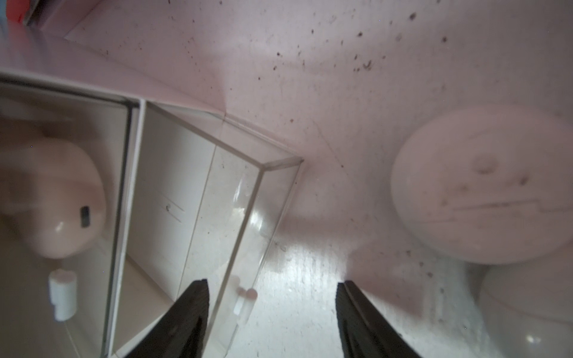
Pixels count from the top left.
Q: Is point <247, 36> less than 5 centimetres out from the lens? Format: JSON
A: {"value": false}
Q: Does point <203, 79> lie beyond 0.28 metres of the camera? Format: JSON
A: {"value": false}
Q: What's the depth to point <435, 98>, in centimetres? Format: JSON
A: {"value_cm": 8.0}
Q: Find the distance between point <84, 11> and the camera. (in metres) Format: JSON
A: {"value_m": 0.164}
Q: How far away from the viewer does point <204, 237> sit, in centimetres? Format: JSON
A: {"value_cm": 14.7}
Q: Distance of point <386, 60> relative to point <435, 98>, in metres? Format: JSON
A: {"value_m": 0.024}
